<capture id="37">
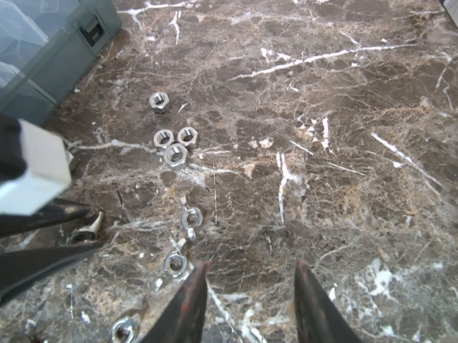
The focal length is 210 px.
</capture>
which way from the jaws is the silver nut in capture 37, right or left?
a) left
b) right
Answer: a
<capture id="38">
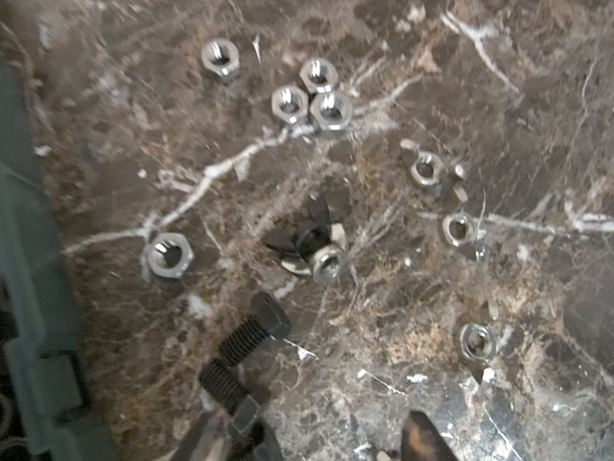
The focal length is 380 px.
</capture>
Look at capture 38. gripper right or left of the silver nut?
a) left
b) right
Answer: b
